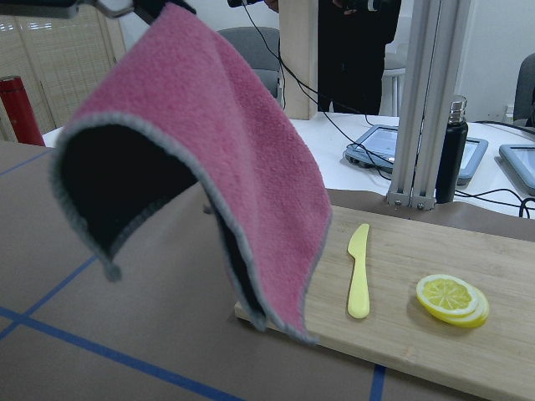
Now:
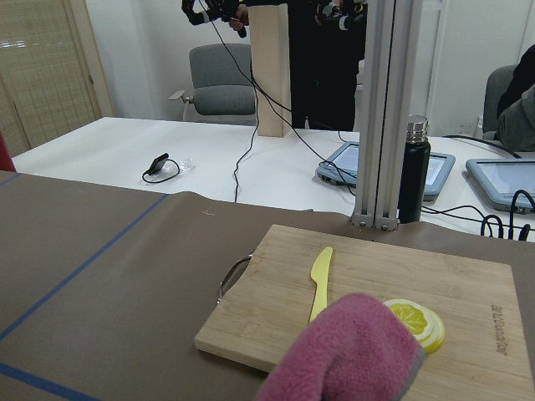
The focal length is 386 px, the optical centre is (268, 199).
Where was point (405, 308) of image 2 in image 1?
[447, 283]
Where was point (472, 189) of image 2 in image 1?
[505, 174]
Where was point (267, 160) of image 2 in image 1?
hidden
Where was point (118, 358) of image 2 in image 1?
[159, 323]
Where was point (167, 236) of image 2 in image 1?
[201, 210]
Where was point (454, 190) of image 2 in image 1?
[487, 175]
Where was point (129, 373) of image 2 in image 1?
[171, 337]
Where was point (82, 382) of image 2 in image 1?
[125, 344]
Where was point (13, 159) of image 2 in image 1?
[43, 135]
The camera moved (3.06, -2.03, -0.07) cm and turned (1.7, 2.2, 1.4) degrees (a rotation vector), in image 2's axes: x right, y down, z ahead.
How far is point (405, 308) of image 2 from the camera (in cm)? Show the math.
Match in image 1: (447, 283)
Lens distortion: small
Corrected for the turn = (447, 283) rotated by (-1.7, -2.2, -1.4) degrees = (433, 289)
Shift in x = 433 − 405 = 28 px
Pixels from centre = 433 − 268 = 165 px
Depth = (focal length × move right − pixels from centre × move ahead) ÷ shift = (386 × 3.06 − 165 × (-0.07)) ÷ 28 = (1181.16 − (-11.55)) ÷ 28 = 1192.71 ÷ 28 = 42.6 cm
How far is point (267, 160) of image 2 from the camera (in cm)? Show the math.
Match in image 1: hidden, so can't triangulate
Depth by eye ≈ 113.7 cm
